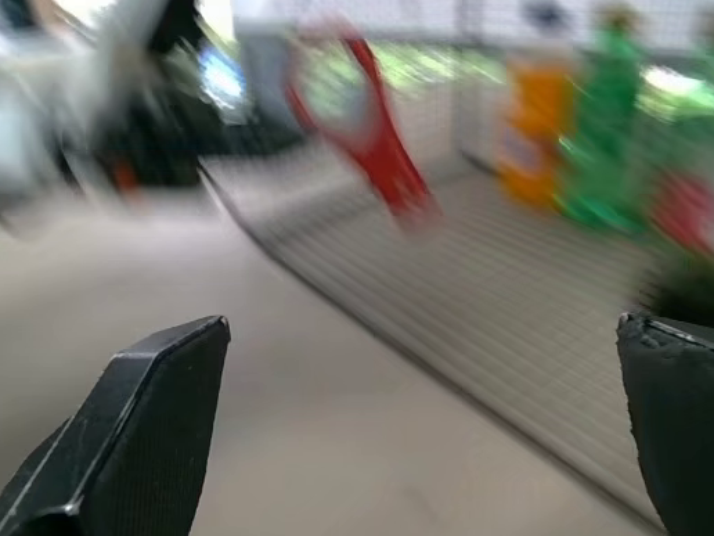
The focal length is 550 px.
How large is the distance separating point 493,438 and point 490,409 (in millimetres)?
19

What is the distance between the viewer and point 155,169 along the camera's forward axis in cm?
28.0

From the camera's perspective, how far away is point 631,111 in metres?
0.39

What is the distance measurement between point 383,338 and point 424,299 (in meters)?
0.04

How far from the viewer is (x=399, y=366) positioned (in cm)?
30.3

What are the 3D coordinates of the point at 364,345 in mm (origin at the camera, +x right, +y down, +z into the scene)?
(5, 46, 319)

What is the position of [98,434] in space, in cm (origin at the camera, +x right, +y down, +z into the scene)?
(-3.0, 1.9, 6.3)

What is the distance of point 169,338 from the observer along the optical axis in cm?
8.5

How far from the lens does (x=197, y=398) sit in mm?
86

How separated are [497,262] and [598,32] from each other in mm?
177

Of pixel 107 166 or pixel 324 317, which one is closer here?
pixel 107 166

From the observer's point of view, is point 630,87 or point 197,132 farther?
point 630,87

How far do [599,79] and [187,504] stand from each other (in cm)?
39.6

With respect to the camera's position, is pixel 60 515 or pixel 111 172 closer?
pixel 60 515

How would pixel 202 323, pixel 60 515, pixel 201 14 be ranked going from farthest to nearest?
1. pixel 201 14
2. pixel 202 323
3. pixel 60 515

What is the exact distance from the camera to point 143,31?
0.865 feet

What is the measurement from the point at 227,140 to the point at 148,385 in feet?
0.74

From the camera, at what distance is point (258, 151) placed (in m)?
0.28

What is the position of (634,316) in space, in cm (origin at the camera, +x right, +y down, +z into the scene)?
(4.9, 0.9, 9.4)

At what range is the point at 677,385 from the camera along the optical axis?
0.256 feet

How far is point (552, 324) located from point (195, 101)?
9.22 inches

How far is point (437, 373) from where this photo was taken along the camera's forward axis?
0.29 metres

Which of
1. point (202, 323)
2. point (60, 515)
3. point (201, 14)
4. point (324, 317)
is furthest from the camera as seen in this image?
point (324, 317)
